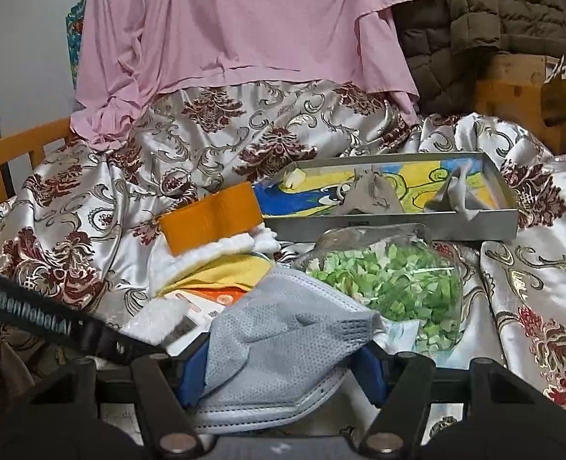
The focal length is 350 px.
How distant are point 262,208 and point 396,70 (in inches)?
22.88

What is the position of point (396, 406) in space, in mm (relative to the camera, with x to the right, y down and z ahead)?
(25, 38, 66)

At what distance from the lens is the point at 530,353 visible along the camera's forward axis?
19.4 cm

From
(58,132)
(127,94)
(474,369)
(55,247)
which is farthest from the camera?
(127,94)

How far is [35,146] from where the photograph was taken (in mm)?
710

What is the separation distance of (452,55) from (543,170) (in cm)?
49.0

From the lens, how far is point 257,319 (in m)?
0.13

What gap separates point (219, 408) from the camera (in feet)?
0.37

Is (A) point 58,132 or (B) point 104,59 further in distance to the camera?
(B) point 104,59

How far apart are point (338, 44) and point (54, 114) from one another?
3.773 feet

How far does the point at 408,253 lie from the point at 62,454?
0.965 feet

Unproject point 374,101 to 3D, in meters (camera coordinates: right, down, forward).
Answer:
(0.223, -0.316, 0.803)

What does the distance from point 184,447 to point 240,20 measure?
1210mm

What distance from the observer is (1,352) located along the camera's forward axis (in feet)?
0.65

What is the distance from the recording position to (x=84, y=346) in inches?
4.84

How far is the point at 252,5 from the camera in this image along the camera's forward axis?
1.01 m

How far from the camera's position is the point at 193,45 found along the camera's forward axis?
1060mm

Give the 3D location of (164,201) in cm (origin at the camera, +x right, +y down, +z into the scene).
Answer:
(-20.9, -5.3, 59.7)

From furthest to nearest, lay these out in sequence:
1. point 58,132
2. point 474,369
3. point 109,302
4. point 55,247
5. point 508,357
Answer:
1. point 58,132
2. point 55,247
3. point 109,302
4. point 508,357
5. point 474,369

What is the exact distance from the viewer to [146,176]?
661 mm

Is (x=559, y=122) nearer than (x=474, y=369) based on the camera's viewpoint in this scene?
No

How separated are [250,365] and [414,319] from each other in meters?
0.16

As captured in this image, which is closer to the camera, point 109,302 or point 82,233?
point 109,302
